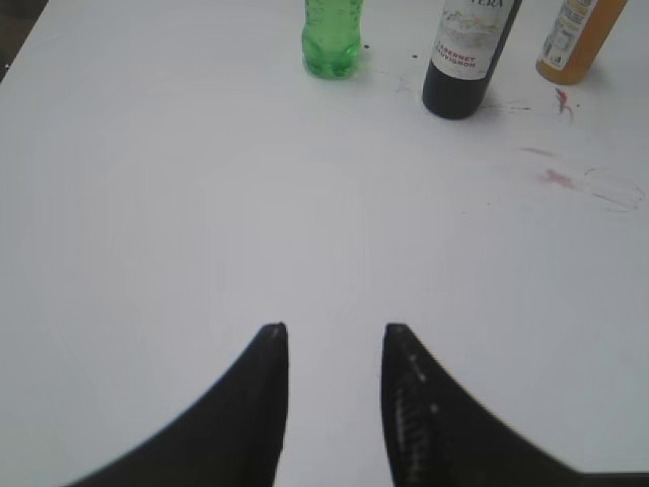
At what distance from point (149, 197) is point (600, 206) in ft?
1.151

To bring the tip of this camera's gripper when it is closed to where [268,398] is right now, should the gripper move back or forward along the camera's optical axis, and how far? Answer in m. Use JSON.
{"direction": "back", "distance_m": 0.029}

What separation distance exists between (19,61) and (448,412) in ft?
1.750

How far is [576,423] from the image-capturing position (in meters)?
0.288

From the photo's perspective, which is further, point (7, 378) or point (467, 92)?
point (467, 92)

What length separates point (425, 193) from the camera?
1.298 ft

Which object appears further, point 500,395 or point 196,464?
point 500,395

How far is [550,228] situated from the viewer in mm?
380

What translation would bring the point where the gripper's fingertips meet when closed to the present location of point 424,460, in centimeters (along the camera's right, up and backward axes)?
(1.2, -0.2, 4.6)

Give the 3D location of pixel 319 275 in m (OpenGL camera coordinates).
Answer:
(-0.005, -0.032, -0.341)

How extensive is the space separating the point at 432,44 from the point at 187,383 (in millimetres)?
423

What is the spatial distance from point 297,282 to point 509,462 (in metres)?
0.274

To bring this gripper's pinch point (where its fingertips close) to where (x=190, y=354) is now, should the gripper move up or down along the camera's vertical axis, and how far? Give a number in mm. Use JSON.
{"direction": "down", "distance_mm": 43}

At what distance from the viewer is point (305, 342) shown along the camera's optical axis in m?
0.309

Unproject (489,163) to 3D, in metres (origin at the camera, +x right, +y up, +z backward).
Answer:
(0.136, 0.055, -0.422)

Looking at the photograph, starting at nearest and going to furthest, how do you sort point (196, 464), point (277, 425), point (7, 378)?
1. point (196, 464)
2. point (277, 425)
3. point (7, 378)

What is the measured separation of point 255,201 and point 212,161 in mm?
56

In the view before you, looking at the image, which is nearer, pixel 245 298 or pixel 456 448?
pixel 456 448

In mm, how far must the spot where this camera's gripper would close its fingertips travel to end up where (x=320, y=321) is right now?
201

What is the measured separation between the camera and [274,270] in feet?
1.120

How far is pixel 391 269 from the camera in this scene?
348 millimetres

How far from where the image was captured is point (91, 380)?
286 millimetres

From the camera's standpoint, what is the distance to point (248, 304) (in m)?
0.323

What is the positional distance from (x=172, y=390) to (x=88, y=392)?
0.151 feet

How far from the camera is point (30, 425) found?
269mm

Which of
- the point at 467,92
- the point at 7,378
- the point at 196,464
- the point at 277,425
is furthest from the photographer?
the point at 467,92

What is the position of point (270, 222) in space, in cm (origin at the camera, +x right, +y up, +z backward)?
(-4.3, 0.5, -36.8)
